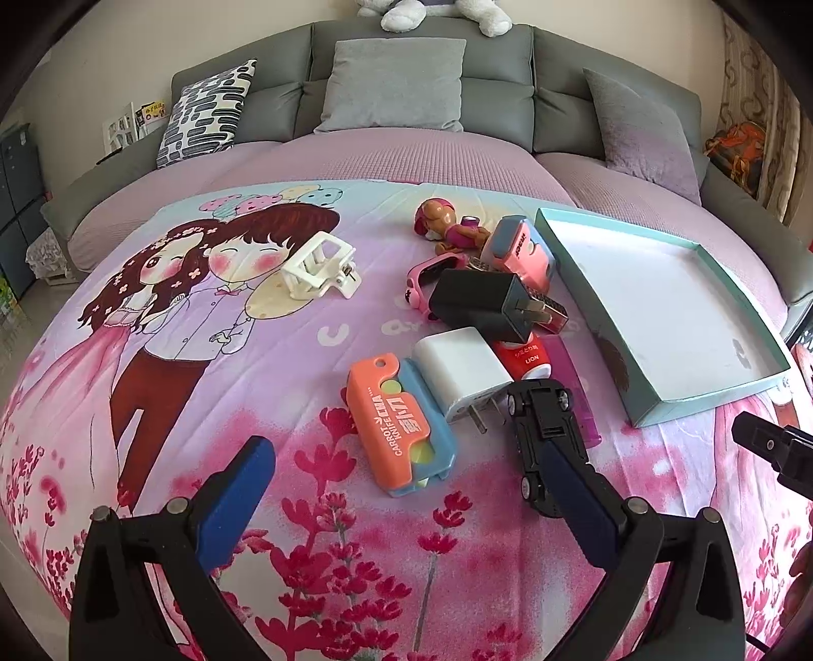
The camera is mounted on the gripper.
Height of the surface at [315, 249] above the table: 2.8 centimeters.
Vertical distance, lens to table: 14.2 centimeters.
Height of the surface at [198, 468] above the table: 0.0 centimeters.
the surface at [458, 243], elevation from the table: 1.5 centimeters.
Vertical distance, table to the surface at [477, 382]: 2.0 centimeters.
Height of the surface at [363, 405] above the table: 1.7 centimeters.
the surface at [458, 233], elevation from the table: 2.4 centimeters.
